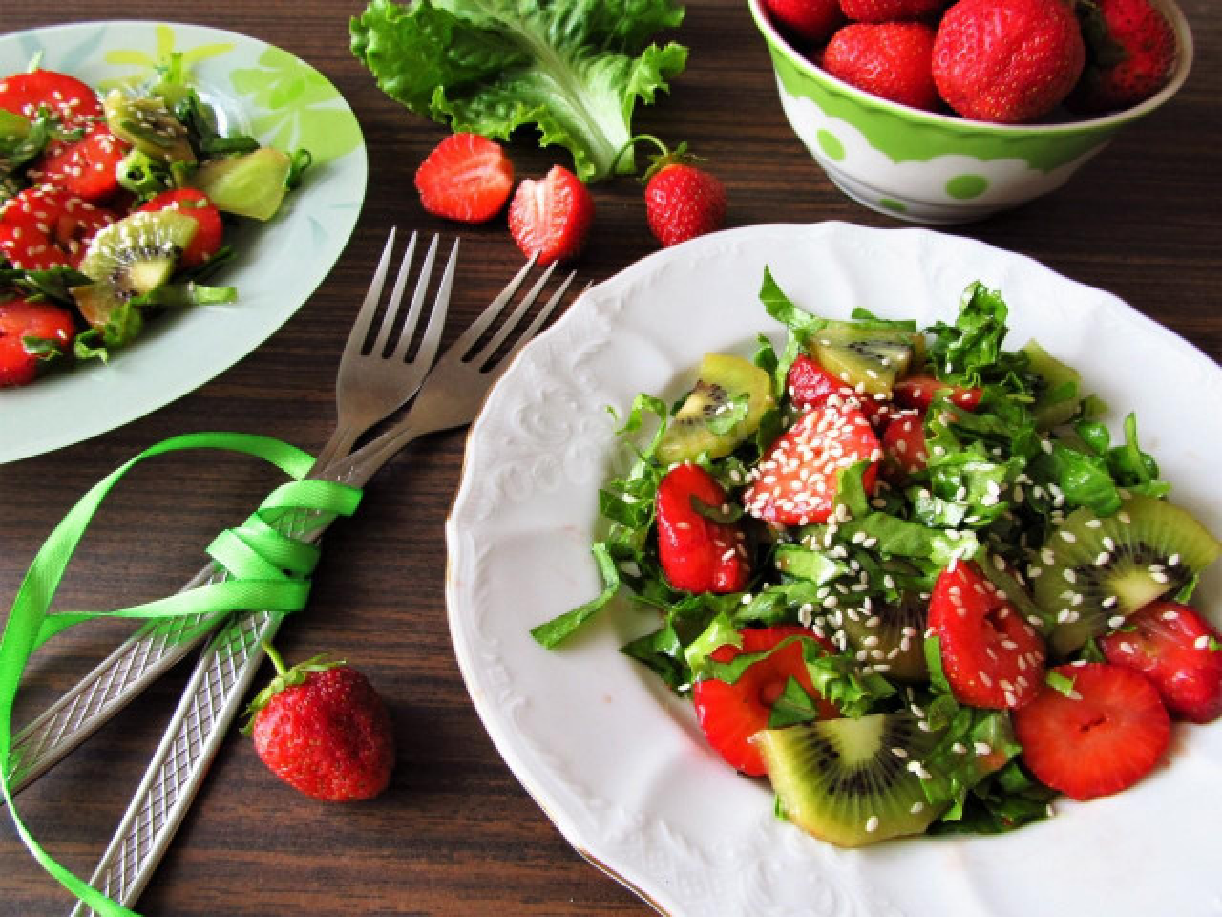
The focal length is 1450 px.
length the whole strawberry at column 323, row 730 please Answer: 4.3 cm.
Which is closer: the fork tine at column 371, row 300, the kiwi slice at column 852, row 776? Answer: The kiwi slice.
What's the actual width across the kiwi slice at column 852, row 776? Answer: 3.4 cm.
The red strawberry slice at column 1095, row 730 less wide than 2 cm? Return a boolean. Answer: False
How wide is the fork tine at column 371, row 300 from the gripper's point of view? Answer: 0.4 cm.
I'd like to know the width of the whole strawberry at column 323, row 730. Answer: 3.0 cm.
